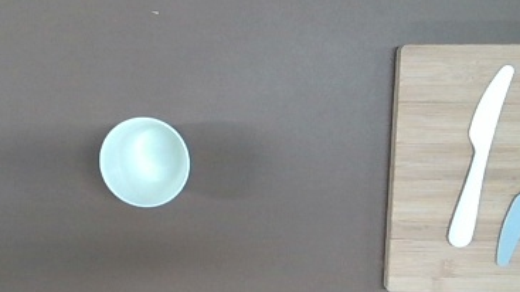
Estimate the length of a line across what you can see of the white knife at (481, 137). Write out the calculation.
Actual span ≈ 16.9 cm
Endpoints: (454, 246), (499, 70)
Span in the image = √((499 − 454)² + (246 − 70)²) = 182 px
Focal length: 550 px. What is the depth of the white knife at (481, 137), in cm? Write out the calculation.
Depth = focal length × actual span / span in the image = 550 × 16.9 / 182 = 51.1 cm
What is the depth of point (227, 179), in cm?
54.4
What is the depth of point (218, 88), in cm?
52.9
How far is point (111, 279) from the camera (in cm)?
56.7
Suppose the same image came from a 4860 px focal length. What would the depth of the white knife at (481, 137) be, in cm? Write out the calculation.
Depth = focal length × actual span / span in the image = 4860 × 16.9 / 182 = 451.3 cm
